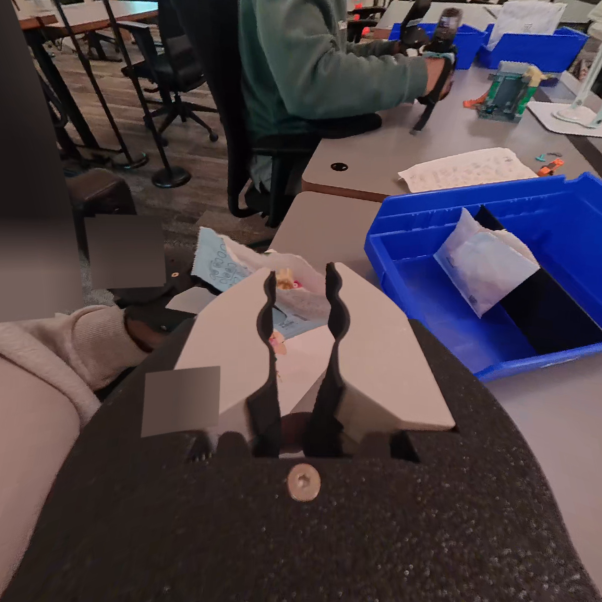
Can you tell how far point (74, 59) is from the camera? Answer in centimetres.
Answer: 355
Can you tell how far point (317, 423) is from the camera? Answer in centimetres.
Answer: 27
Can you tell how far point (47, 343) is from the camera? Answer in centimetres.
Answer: 29
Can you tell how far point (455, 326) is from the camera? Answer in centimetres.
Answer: 33
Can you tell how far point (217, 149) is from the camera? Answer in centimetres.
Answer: 212
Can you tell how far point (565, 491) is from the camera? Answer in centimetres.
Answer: 24
